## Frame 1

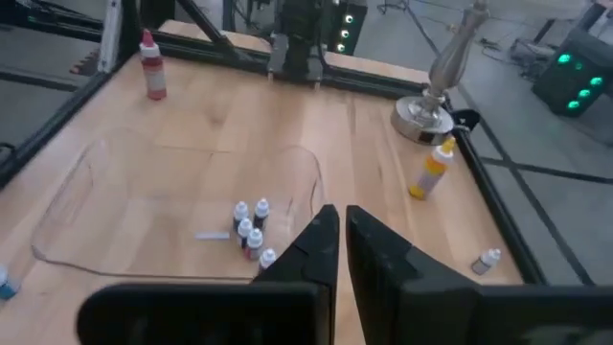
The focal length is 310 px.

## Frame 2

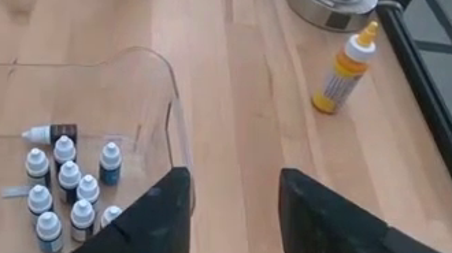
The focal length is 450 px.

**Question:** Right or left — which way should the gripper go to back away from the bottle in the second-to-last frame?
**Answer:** left

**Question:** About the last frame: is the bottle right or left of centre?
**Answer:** right

